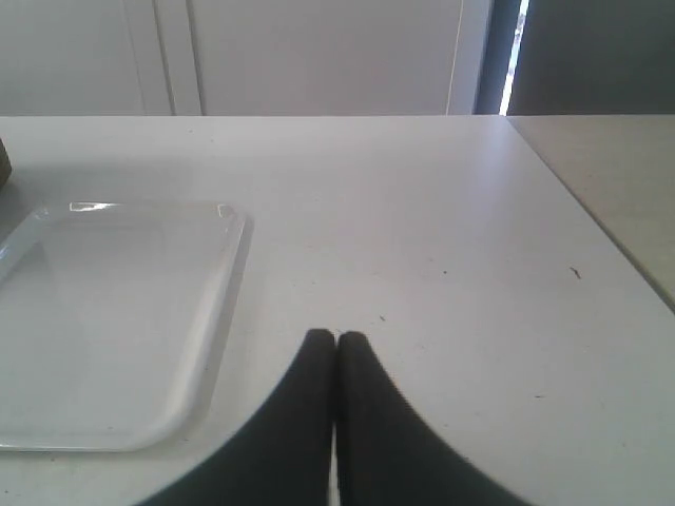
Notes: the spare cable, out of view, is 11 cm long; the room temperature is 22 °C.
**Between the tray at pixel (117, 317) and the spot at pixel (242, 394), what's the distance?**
122mm

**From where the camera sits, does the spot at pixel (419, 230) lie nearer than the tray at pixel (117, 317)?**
no

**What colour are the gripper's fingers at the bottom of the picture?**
The gripper's fingers are black.

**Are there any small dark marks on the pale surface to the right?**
Yes, a few small dark marks are scattered on it.

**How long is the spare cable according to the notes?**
The notes say the spare cable is 11 cm long.

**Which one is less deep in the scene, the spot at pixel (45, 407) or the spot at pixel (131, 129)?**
the spot at pixel (45, 407)

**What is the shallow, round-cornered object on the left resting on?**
It's a white tray resting on a pale tabletop.

